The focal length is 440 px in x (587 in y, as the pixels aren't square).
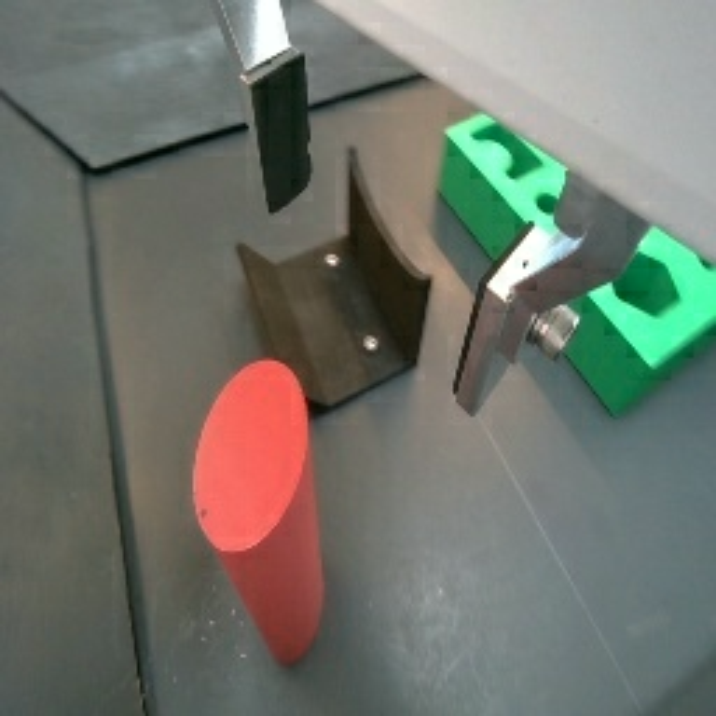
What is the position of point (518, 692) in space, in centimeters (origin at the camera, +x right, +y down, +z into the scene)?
(9.6, 14.2, 24.5)

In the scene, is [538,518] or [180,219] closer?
[538,518]

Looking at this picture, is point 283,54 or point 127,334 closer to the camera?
point 283,54

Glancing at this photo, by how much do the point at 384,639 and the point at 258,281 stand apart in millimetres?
210

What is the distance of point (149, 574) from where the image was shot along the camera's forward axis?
272mm

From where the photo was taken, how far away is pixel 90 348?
334mm

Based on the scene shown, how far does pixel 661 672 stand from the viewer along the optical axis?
0.818 feet

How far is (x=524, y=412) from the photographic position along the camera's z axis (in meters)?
0.327

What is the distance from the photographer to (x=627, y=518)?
11.44 inches

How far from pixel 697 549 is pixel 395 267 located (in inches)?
9.59

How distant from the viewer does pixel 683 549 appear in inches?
11.07

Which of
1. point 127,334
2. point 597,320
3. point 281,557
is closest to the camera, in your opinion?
point 281,557

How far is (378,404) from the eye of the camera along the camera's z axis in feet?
1.081

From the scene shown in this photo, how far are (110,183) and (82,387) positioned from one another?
0.207 meters

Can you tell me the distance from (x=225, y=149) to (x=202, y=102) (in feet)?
0.150

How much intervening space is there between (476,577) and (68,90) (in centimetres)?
50.1

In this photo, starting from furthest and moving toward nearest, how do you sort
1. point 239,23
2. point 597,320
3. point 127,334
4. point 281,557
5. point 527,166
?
point 527,166
point 127,334
point 597,320
point 281,557
point 239,23

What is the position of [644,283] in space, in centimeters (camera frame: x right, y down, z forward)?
(23.5, -4.4, 34.4)

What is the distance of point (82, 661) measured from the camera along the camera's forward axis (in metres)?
0.224

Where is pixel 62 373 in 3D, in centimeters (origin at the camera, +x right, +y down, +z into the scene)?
(-20.2, 0.8, 30.5)

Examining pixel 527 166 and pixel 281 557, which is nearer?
pixel 281 557

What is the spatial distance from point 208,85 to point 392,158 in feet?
0.685

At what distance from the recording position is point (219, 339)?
14.00 inches
